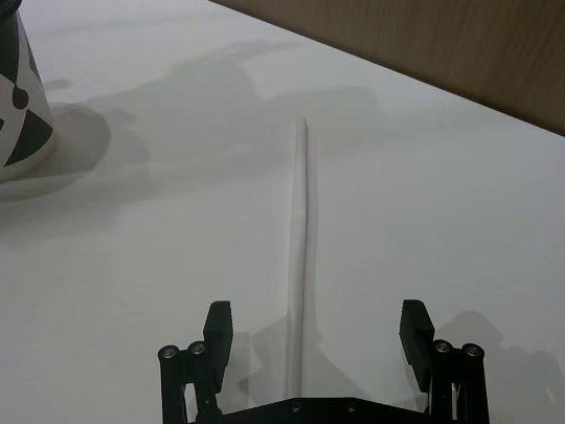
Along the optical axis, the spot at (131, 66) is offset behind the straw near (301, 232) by 3.9 in.
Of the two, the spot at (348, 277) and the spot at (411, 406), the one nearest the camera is the spot at (411, 406).
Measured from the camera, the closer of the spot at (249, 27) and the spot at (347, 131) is the spot at (347, 131).
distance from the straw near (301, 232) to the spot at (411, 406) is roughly 4.1 in
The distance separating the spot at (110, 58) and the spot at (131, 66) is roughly 0.9 in.
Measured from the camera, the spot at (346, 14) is 13.6 in away.
